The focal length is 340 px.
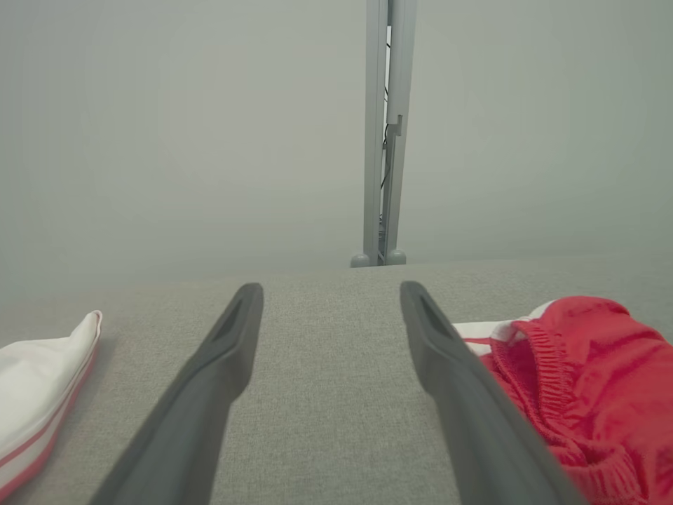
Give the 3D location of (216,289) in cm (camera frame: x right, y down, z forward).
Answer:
(-13.5, 4.2, 38.8)

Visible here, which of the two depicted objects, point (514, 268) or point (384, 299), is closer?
point (384, 299)

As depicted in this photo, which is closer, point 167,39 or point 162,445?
point 162,445

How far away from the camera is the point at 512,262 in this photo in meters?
0.42

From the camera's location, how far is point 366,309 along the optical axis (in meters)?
0.33

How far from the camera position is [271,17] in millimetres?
520

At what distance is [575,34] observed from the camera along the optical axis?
0.55 metres

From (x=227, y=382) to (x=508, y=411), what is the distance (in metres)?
0.06

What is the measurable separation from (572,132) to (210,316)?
67.9cm

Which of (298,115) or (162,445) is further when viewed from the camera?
(298,115)

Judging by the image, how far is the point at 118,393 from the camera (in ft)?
0.80

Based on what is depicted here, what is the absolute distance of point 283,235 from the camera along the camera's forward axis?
0.69m

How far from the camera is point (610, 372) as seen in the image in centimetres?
19.7

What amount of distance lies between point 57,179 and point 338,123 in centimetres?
51.1

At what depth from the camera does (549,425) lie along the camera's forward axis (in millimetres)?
170

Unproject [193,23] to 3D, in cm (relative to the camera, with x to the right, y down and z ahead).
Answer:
(-21.1, -34.0, 51.7)

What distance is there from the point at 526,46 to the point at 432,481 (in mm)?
643

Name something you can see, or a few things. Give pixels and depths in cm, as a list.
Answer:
- waistband (536, 351): 19.1 cm
